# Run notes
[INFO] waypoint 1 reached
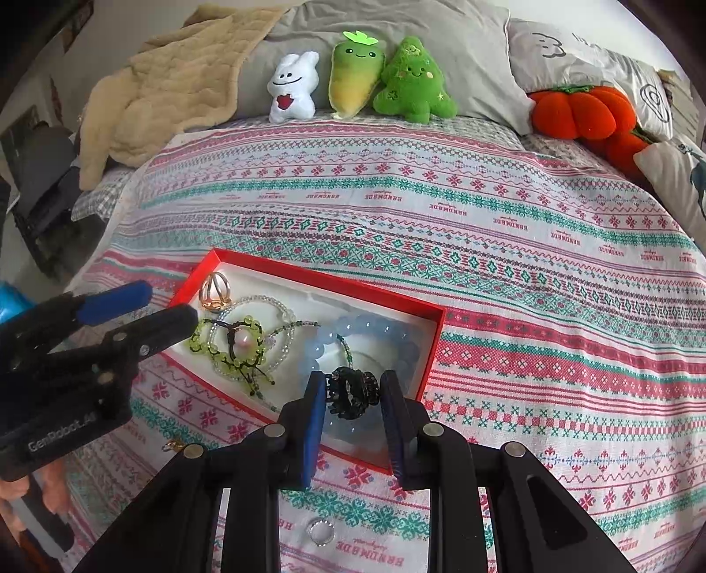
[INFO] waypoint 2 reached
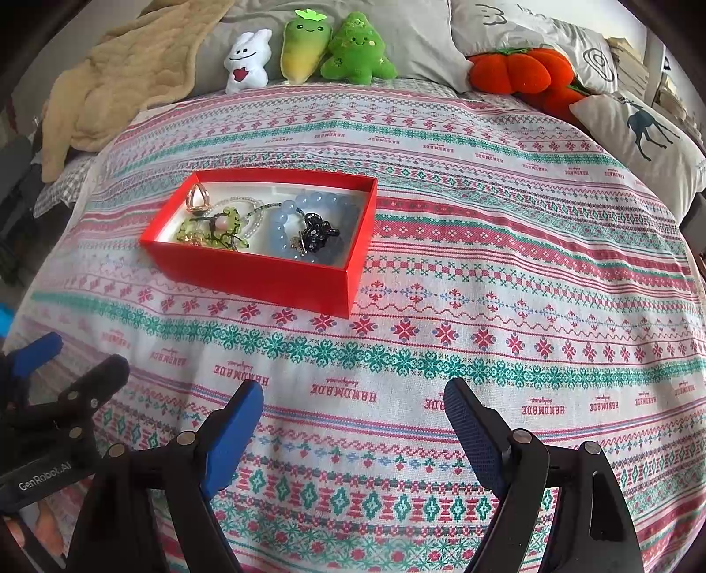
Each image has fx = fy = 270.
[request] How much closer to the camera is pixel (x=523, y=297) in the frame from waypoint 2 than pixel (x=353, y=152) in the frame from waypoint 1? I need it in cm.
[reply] 12.2 cm
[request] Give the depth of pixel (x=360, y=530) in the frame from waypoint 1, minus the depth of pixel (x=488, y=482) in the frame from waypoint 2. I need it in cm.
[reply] 5.8 cm
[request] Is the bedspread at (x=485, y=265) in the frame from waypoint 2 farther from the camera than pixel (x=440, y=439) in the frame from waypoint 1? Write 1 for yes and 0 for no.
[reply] 1
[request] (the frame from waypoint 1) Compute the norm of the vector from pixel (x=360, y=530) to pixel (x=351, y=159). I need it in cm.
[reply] about 37.4 cm
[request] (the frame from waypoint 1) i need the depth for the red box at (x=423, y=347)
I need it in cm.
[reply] about 14.7 cm
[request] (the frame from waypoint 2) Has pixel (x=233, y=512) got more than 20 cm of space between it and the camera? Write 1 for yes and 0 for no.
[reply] 0
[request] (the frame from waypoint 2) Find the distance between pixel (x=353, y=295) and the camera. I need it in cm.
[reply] about 18.7 cm
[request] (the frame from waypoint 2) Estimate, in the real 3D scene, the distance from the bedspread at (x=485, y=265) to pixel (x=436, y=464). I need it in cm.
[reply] about 15.7 cm
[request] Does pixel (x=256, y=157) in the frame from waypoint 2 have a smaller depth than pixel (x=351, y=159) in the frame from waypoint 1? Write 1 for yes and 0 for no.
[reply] 1
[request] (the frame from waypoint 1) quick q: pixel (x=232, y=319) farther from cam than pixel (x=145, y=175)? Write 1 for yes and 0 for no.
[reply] 0
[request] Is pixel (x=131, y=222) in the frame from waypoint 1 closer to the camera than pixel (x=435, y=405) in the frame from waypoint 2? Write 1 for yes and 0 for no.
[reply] 0
